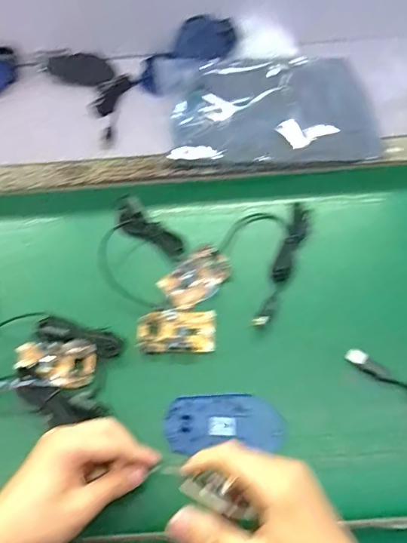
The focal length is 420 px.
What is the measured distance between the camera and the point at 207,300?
1.556 feet

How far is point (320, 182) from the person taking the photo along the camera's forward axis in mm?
561

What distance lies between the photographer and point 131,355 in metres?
0.447

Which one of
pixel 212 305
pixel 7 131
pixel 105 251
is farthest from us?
pixel 7 131

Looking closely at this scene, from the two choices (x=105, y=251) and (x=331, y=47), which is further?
(x=331, y=47)

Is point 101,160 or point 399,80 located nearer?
point 101,160

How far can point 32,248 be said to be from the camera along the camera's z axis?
53.9cm

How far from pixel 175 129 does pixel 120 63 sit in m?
0.196

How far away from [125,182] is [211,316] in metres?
0.236

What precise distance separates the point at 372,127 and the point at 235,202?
0.775ft

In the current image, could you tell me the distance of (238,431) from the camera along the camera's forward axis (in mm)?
402

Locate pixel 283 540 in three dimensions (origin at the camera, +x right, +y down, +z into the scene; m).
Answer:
(0.051, 0.170, 0.267)

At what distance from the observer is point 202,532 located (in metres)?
0.266

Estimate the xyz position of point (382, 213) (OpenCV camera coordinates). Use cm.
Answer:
(22.1, -7.1, 52.1)

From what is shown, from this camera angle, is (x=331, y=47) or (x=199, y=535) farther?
(x=331, y=47)

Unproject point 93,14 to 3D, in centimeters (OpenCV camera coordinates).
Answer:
(-24.7, -57.5, 94.7)

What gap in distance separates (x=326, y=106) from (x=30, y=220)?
44.4cm

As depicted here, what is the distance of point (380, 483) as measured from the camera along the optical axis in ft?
1.262

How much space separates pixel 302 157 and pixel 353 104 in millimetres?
123

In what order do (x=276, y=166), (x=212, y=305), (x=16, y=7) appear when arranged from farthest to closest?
(x=16, y=7) > (x=276, y=166) > (x=212, y=305)

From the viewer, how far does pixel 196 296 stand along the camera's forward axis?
47.9 cm

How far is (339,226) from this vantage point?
1.711 ft

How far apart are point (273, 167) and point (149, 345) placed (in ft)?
0.987
